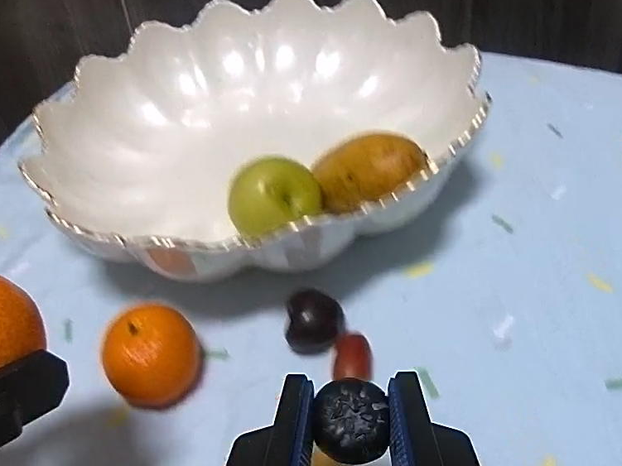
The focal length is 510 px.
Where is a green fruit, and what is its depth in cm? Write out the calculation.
Location: (274, 190)
Edge pixels: (228, 209), (313, 176)
Size in pixels = sqrt((313 - 228)**2 + (209 - 176)**2) = 91 px
True size ~ 4.5 cm
Depth = focal length * true size / size in pixels = 510 * 4.5 / 91 = 25.2 cm
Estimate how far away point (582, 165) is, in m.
0.311
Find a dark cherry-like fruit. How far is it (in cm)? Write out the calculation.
Location: (315, 321)
Edge pixels: (315, 289), (315, 353)
Size in pixels = 353 - 289 = 64 px
True size ~ 2.9 cm
Depth = focal length * true size / size in pixels = 510 * 2.9 / 64 = 23.1 cm
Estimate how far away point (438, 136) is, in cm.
28.5
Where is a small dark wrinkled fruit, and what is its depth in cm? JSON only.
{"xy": [352, 422], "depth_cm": 10.8}
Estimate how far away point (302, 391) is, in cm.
10.9
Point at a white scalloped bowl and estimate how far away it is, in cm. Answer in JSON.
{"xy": [155, 131], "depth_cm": 34.9}
